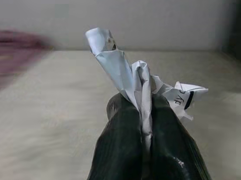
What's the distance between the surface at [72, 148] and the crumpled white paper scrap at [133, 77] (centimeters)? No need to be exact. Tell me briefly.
Around 52cm, point to point.
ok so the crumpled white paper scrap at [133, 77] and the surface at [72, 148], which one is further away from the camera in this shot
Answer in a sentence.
The surface at [72, 148] sits farther back.
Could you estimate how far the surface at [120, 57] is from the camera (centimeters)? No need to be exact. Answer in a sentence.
It's roughly 8cm from the lens.
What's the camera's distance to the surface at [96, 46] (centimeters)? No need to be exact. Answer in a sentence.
It's about 9cm away.
